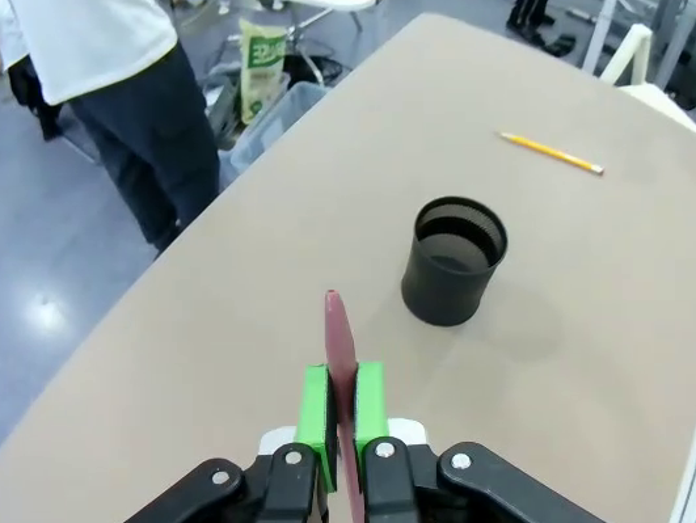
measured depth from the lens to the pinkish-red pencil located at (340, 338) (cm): 14.0
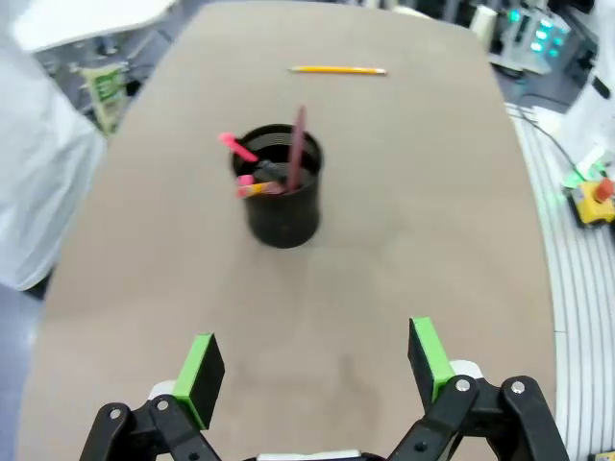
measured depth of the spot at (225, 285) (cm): 35.1
